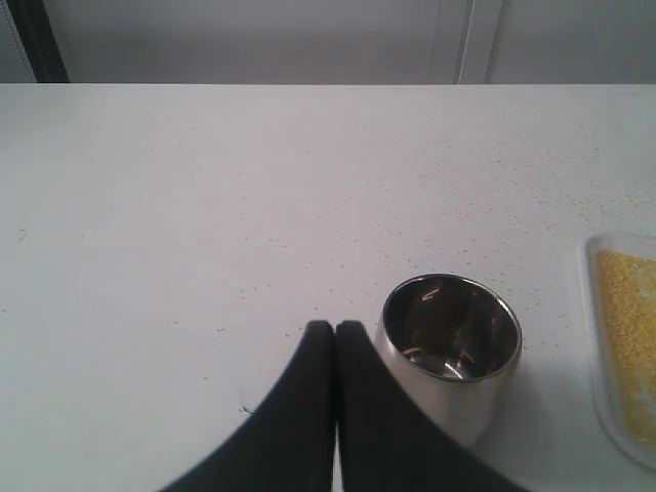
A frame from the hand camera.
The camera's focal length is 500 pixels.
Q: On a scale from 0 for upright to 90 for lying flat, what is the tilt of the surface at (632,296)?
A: Approximately 88°.
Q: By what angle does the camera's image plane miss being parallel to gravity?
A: Approximately 40°.
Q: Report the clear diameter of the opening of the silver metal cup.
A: Approximately 6.3 cm.
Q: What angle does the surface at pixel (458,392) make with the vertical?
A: Approximately 9°.
